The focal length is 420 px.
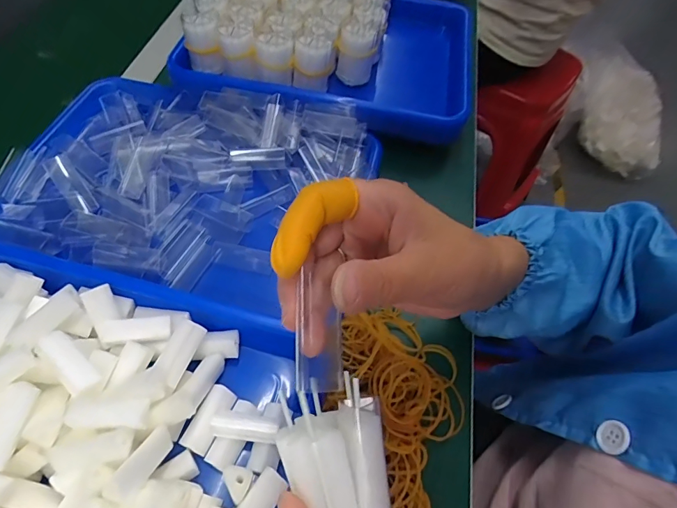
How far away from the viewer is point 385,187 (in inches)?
8.26

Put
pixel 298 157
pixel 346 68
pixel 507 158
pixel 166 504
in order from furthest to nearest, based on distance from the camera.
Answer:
pixel 507 158 → pixel 346 68 → pixel 298 157 → pixel 166 504

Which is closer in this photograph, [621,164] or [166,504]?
[166,504]

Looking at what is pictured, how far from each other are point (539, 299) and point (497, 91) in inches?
36.59

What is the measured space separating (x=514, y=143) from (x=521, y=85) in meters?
0.146

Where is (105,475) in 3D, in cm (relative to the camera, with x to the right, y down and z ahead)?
(-13.3, 12.6, 22.9)

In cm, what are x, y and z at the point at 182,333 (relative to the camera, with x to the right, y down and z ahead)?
(-11.0, 5.6, 28.8)

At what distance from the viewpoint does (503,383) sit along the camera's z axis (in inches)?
16.77

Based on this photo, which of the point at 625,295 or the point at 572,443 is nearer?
the point at 572,443

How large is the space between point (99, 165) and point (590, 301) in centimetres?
42.4

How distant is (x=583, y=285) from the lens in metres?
0.302

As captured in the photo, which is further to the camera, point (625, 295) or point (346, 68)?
point (346, 68)

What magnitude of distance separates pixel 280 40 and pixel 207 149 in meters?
0.136

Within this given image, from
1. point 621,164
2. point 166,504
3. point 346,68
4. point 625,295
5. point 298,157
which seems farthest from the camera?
point 621,164

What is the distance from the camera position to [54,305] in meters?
0.297

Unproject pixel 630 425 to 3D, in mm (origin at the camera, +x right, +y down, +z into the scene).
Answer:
(173, 102, 267)

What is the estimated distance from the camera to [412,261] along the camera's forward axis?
19.8 centimetres

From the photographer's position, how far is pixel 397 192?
0.212 metres

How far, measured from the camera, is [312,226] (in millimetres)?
184

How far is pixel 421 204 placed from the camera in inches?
8.55

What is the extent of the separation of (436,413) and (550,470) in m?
0.086

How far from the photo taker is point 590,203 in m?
1.601

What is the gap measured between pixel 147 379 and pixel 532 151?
43.03 inches
